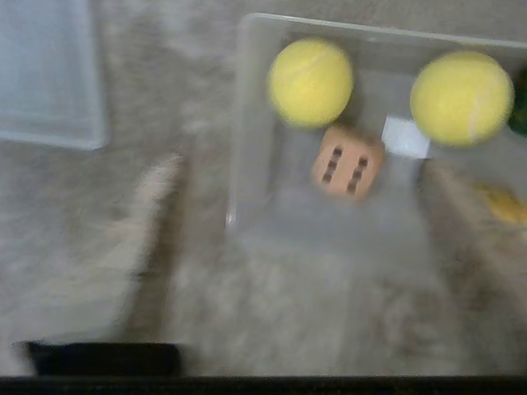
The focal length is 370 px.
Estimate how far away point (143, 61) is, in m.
0.391
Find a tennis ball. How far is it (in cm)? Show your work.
Pixel: (309, 76)
Edge pixels: (310, 38), (310, 127)
Apparent span = 127 - 38 = 89 px
Physical span: about 6.9 cm
Distance from the camera = focal length * physical span / apparent span = 370 * 6.9 / 89 = 28.7 cm
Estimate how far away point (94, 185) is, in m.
0.462
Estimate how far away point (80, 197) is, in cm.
47.5
